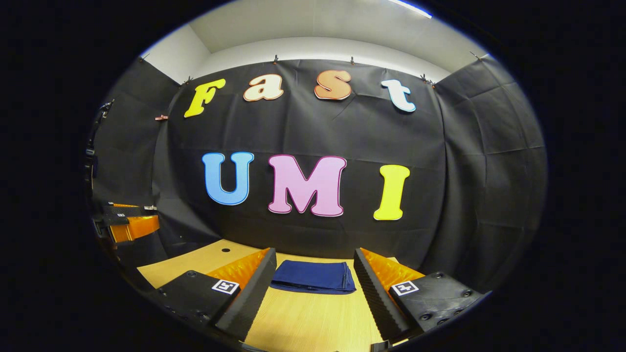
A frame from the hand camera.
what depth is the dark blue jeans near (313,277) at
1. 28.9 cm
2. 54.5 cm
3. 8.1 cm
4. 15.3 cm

2

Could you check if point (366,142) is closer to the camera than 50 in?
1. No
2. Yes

2

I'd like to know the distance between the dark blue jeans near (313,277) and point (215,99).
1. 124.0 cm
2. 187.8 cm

1

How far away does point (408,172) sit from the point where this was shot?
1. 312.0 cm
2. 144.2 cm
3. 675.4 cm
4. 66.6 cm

4

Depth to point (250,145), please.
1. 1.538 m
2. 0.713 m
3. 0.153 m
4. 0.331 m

2

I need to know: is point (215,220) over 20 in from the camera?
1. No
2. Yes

2

